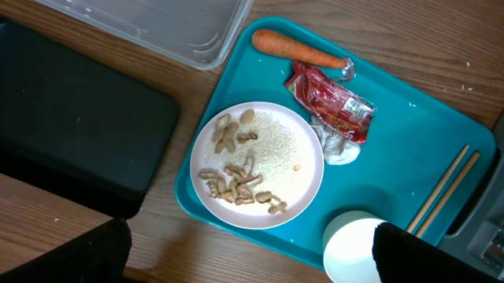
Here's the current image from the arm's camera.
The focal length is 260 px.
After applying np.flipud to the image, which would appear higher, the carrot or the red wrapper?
The red wrapper
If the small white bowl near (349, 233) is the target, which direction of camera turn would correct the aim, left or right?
Right
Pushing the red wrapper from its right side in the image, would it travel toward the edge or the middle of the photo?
The middle
